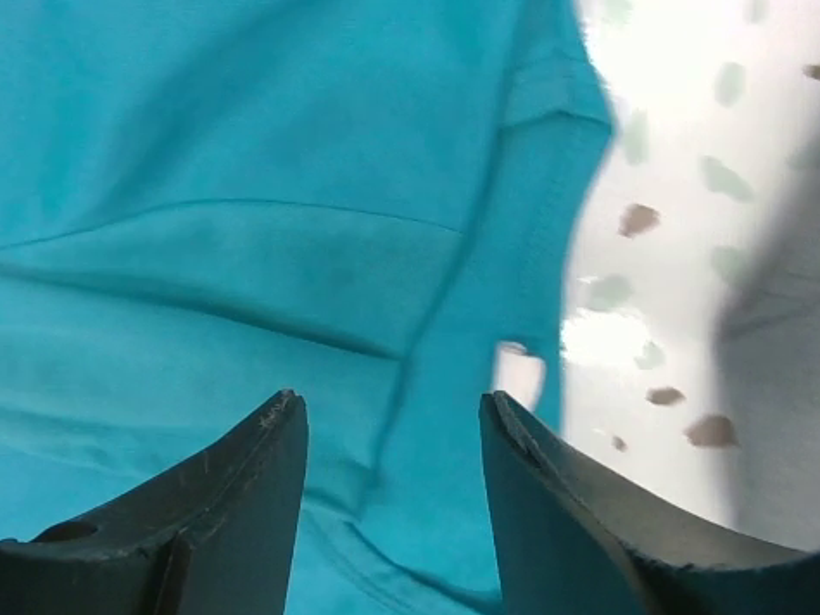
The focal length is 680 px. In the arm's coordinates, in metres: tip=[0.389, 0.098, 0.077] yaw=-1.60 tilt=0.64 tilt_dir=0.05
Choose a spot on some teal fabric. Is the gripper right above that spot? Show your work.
Teal fabric: pixel (138, 202)
Where the gripper would land: (403, 334)
Error right in the image ≈ -0.076 m
Error up in the image ≈ 0.040 m
Image right, in the arm's axes = (cos(yaw), sin(yaw)) = (cos(-1.60), sin(-1.60)) = (-0.029, -1.000)
Image up, in the arm's axes = (-sin(yaw), cos(yaw)) = (1.000, -0.029)
Move = error right · image right + error up · image up = -0.076 · (-0.029, -1.000) + 0.040 · (1.000, -0.029) = (0.042, 0.075) m
New position = tip + move = (0.389, 0.098) + (0.042, 0.075) = (0.431, 0.173) m
Length of the move = √(0.042² + 0.075²) = 0.086 m
Lined up (within 0.02 m)? 0.086 ≥ 0.02, so no
